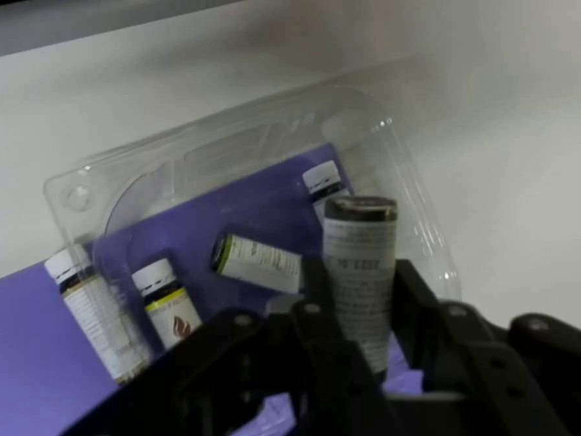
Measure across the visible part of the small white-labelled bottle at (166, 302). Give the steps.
True size ~ 2.4 cm
Endpoints: (146, 313), (186, 292)
Size in the image = sqrt((186 - 146)**2 + (313 - 292)**2) = 45 px
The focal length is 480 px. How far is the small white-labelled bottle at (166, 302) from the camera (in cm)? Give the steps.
Distance = focal length * true size / size in the image = 480 * 2.4 / 45 = 25.6 cm
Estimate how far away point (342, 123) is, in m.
0.327
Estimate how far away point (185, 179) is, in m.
0.292
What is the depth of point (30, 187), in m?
0.269
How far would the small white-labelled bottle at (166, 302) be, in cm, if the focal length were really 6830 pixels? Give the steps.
Distance = focal length * true size / size in the image = 6830 * 2.4 / 45 = 364.3 cm
